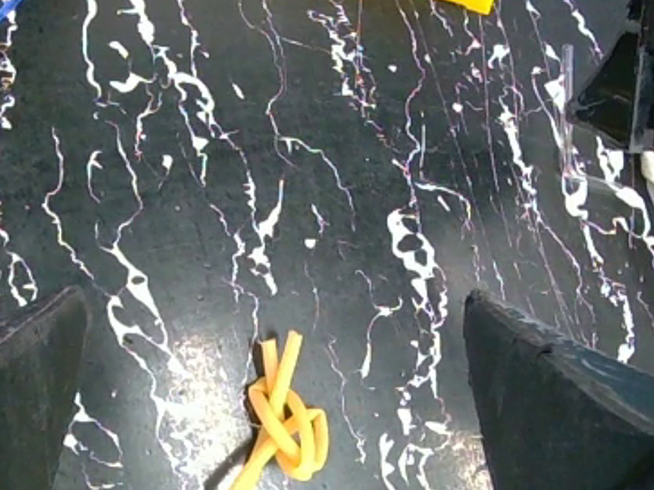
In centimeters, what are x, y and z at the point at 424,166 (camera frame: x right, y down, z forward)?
(5.9, -4.8, 43.1)

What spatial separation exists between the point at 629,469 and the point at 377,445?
0.32 meters

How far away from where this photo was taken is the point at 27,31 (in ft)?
1.17

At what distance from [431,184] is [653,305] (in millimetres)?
176

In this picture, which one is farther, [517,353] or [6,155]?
[6,155]

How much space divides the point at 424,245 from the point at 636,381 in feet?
1.06

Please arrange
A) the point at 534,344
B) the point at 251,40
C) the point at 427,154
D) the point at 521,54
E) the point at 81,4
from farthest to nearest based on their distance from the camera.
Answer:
the point at 521,54
the point at 427,154
the point at 251,40
the point at 81,4
the point at 534,344

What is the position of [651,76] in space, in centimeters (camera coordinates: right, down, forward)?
(15.6, -8.2, 34.4)

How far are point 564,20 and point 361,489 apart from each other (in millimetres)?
342

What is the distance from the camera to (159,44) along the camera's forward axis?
15.01 inches

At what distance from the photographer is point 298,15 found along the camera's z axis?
41.7cm

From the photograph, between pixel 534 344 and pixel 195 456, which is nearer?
pixel 534 344

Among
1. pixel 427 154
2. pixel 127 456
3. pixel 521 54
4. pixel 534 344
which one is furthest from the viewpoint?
pixel 521 54

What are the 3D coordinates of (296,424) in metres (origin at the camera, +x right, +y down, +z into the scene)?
(-0.016, 0.090, 0.360)

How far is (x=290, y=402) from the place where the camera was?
1.182ft

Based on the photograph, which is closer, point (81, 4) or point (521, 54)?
point (81, 4)

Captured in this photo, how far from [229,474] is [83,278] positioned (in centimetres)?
12.3

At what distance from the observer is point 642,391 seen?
93mm

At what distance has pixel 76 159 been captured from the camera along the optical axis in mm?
354

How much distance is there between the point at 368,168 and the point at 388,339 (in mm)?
100

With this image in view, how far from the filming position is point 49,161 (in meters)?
0.35

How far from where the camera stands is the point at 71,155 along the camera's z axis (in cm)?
35.4

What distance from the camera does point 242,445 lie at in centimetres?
36.2
